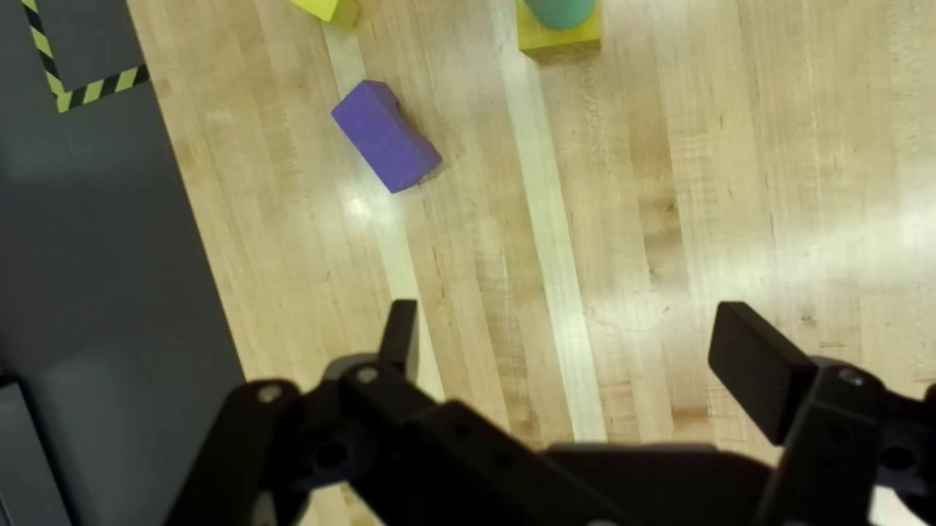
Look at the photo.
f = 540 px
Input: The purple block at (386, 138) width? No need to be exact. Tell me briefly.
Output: Around 42 mm, I'd say.
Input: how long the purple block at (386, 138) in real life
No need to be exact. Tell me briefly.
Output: It's 80 mm long.
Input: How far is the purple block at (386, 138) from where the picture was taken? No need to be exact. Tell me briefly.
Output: That's 386 mm.
